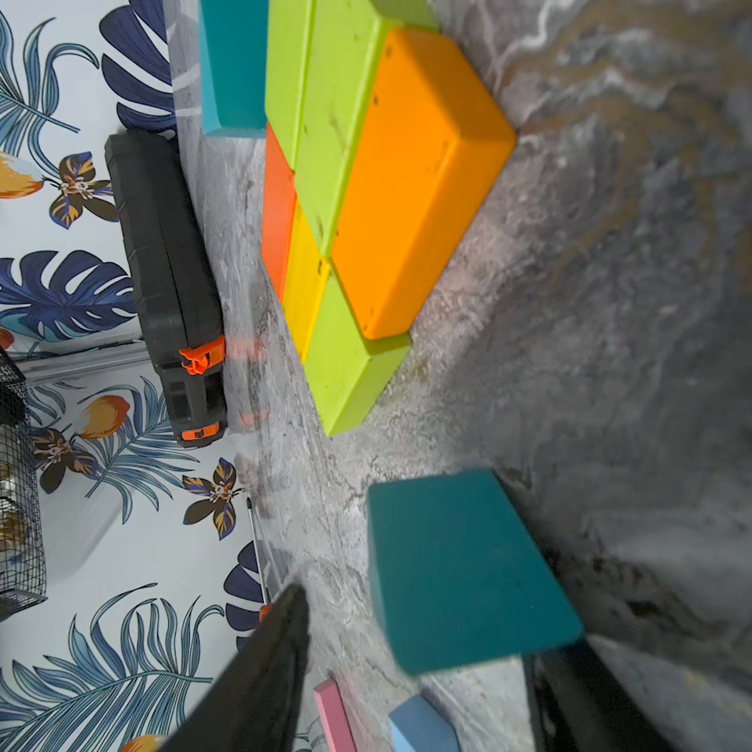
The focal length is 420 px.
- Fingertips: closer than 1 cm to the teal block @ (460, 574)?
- No
